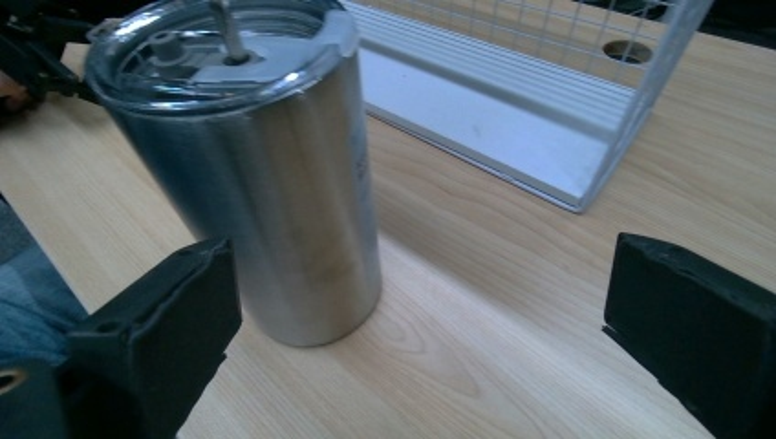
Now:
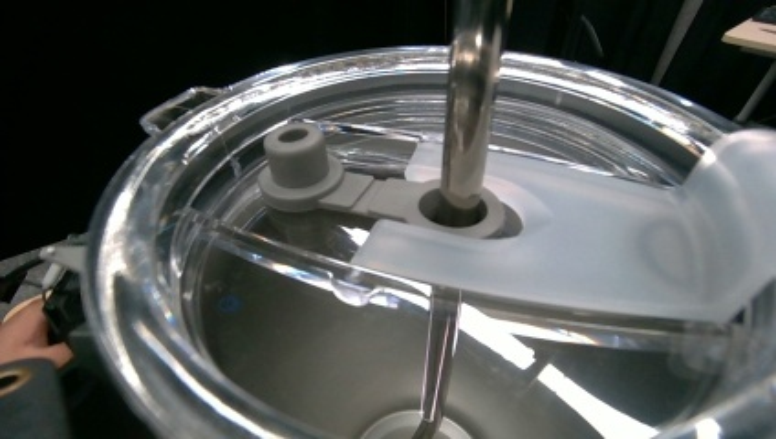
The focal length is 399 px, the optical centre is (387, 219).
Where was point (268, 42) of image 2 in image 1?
out of view
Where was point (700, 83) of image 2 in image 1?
out of view
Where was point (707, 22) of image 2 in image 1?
out of view
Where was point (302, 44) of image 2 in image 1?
out of view
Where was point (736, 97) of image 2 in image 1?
out of view
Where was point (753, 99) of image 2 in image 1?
out of view
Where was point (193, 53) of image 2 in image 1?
out of view
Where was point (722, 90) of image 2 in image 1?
out of view
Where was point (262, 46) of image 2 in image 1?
out of view
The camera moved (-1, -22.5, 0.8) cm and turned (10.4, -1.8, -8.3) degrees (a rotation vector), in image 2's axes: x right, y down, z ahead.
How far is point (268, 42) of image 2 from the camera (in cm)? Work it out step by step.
Same point in image 1: out of view, so can't triangulate
Estimated depth ≈ 140.8 cm
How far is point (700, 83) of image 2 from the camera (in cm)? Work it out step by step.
Same point in image 1: out of view, so can't triangulate
Estimated depth ≈ 166.3 cm
